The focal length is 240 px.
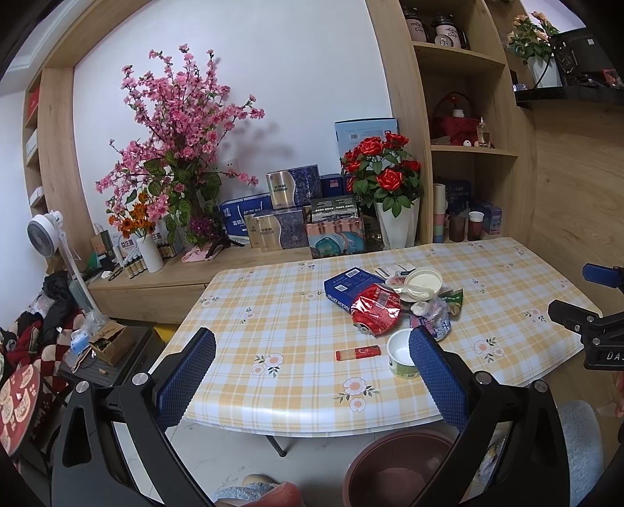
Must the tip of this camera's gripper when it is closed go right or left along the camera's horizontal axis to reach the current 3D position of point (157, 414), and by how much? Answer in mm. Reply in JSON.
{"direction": "left", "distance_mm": 51}

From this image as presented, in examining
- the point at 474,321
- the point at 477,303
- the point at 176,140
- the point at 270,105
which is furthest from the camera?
the point at 270,105

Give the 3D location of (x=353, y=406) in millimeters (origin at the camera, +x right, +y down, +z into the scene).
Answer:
(71, 239, 333)

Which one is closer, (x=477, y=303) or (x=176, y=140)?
(x=477, y=303)

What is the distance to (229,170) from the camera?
103.1cm

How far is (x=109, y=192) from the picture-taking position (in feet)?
3.394

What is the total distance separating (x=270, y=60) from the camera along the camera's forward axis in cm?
83.8

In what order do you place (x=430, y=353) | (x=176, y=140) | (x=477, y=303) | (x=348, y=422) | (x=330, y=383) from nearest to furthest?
1. (x=430, y=353)
2. (x=348, y=422)
3. (x=330, y=383)
4. (x=477, y=303)
5. (x=176, y=140)

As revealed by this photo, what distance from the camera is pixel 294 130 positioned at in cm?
100.1

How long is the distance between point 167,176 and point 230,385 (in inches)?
37.73

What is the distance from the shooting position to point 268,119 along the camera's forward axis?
0.982m

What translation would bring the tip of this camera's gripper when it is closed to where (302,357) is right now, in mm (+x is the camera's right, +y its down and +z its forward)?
(-15, 161, 319)

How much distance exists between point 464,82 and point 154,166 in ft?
4.898

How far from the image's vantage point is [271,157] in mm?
1066

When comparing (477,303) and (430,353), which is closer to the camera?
(430,353)

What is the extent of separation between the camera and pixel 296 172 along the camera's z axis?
92.2cm

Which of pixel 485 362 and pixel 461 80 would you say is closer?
pixel 485 362

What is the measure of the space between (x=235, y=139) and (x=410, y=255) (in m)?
0.951

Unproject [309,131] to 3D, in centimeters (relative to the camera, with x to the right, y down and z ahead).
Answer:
(-0.2, -58.7, 99.6)

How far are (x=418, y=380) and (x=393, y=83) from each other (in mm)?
1046

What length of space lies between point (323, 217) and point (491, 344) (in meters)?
0.732

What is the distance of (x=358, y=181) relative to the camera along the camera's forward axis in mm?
735

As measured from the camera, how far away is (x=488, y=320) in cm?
41.9

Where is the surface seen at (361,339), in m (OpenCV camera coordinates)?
(0.105, 0.166, 0.470)

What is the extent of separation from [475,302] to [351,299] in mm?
318

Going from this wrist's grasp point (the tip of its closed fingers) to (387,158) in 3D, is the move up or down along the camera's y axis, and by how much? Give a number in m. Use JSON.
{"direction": "up", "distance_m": 0.342}

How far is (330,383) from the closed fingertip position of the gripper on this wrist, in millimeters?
315
